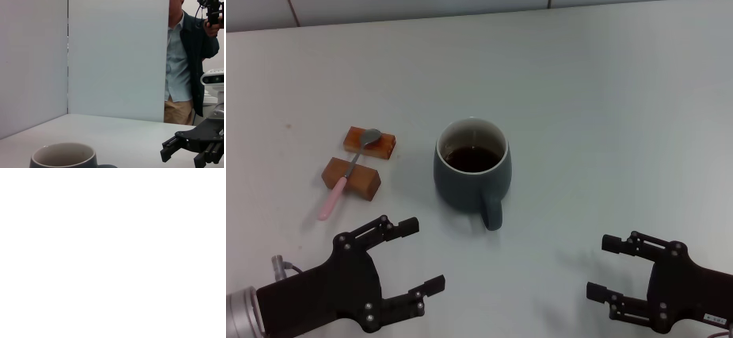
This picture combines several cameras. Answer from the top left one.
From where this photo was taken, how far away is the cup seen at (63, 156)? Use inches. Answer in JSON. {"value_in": 11.9}
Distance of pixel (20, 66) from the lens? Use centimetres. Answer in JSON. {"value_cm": 62.6}
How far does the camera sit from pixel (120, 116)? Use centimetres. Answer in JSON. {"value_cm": 82.4}
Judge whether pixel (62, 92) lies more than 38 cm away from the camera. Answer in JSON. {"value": true}
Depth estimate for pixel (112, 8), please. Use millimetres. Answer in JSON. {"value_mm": 781}
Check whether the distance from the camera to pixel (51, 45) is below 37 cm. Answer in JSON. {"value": false}
